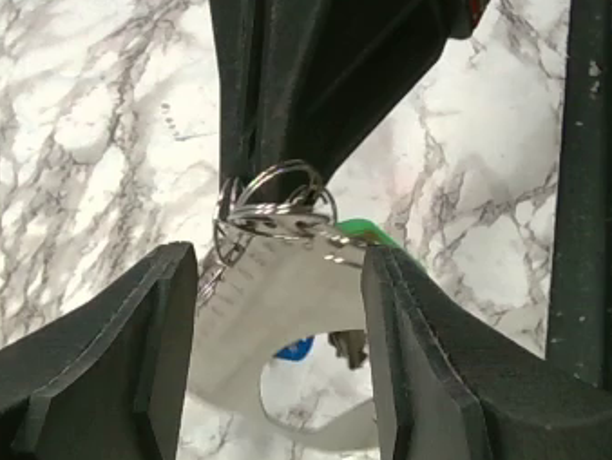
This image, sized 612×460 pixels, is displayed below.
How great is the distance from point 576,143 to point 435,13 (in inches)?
10.68

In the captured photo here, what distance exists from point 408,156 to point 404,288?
0.335 m

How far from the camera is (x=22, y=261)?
452 mm

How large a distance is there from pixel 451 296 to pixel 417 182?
3.22 inches

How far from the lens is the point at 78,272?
43.9 centimetres

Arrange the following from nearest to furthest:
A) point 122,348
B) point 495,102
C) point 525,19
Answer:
1. point 122,348
2. point 495,102
3. point 525,19

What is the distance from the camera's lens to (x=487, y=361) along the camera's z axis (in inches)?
3.45

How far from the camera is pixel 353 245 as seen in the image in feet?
0.585

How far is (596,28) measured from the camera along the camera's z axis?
484 mm

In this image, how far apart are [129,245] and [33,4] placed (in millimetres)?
319

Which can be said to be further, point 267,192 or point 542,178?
point 542,178

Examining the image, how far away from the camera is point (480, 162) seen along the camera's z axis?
0.431m

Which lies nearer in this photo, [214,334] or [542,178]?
[214,334]

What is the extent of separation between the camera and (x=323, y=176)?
7.67 inches

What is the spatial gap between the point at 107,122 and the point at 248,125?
14.38 inches

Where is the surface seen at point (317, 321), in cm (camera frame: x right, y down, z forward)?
(0.3, 2.5, 19.6)

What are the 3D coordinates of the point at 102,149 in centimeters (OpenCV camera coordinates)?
(-14.4, -5.7, 50.0)

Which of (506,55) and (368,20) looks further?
(506,55)

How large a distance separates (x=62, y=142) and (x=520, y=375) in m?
0.481

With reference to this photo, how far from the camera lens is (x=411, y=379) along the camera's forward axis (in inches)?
4.01

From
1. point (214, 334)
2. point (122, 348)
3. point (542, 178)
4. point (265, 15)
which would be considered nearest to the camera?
point (122, 348)

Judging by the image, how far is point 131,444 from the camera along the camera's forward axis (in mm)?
108

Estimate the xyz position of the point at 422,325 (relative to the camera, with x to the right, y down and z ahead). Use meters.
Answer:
(0.016, 0.013, 0.101)
